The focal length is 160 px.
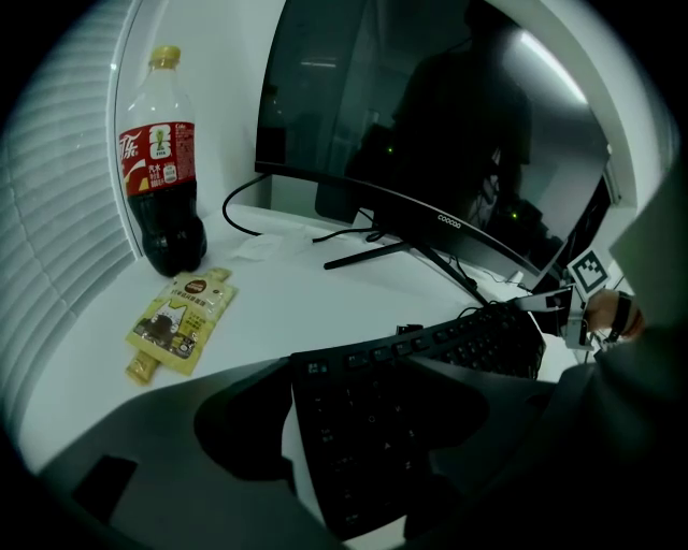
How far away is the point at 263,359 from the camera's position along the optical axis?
0.12m

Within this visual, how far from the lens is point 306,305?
17.6 cm

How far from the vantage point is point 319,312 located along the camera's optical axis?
0.17 m

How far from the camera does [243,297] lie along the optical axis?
162 mm

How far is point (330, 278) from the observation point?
21.9 centimetres

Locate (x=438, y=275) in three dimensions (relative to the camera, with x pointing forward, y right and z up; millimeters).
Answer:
(302, 192, 2)

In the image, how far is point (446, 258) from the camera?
38.3 cm

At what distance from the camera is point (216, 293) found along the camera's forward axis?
14.5cm

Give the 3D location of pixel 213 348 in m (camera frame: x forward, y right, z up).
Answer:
(0.112, -0.113, -0.063)

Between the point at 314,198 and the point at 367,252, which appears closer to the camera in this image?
the point at 367,252

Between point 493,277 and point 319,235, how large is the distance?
528 millimetres

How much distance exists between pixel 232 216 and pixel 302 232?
183 mm

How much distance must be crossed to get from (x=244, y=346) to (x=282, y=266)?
0.12 m

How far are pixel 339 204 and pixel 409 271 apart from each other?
196 mm

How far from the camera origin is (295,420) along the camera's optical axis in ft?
0.30

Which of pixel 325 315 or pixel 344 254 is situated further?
pixel 344 254

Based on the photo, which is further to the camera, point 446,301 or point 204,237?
point 446,301

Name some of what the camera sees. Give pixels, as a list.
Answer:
- keyboard [404, 348]
- cola bottle [161, 184]
- yellow pouch [181, 317]
